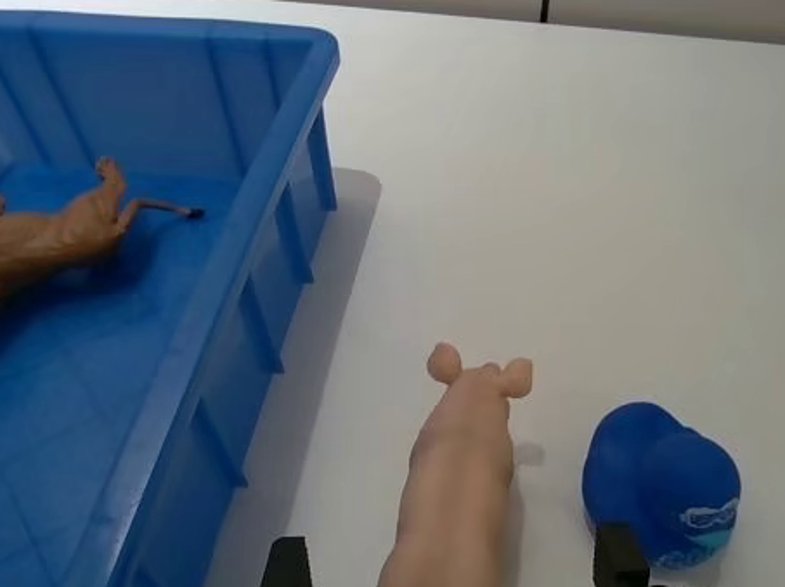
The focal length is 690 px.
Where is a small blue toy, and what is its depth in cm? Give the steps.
Position in the image: (655, 477)
Edge pixels: (592, 444), (730, 534)
Size in the image = √((730 - 592)² + (534 - 444)²) = 165 px
True size ≈ 4.6 cm
Depth = focal length × true size / size in the image = 690 × 4.6 / 165 = 19.2 cm
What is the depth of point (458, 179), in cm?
32.1
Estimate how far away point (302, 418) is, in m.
0.241
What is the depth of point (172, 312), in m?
0.268
